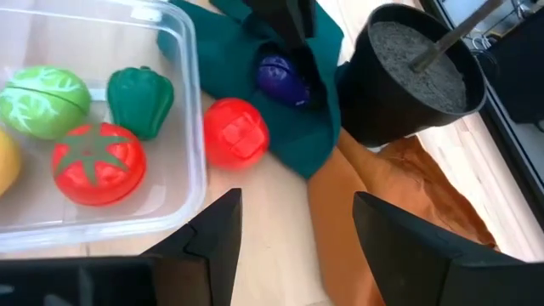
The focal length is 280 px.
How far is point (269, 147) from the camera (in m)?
0.24
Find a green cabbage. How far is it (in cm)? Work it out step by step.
Pixel: (45, 101)
Endpoints: (37, 137), (52, 67)
Size in the image = √((52 - 37)² + (137 - 67)²) = 72 px
Actual size ≈ 4.8 cm
Distance from the camera = focal length · actual size / size in the image = 280 · 4.8 / 72 = 18.7 cm
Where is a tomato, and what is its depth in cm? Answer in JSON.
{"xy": [87, 161], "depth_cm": 16.3}
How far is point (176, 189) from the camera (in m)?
0.22
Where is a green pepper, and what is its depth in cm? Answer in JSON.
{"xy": [140, 102], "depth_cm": 20.0}
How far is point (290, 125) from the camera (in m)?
0.24
